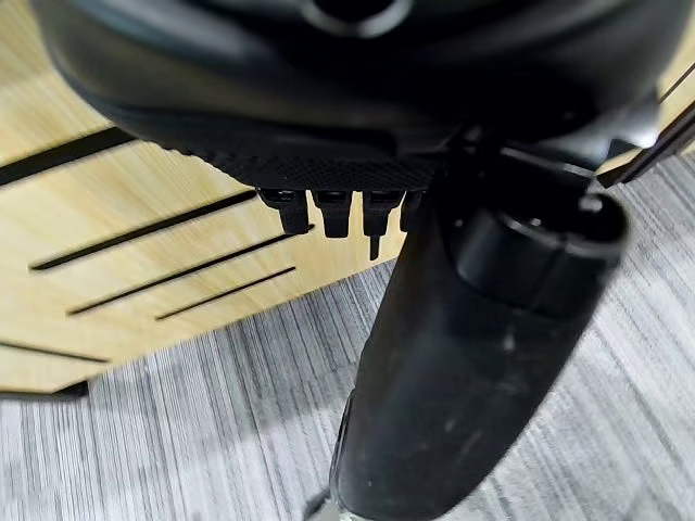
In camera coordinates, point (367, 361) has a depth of three inches.
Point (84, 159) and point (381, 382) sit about ten inches from each other.
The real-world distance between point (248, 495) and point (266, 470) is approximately two inches.
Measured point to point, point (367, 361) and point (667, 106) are twenty-eight inches apart.
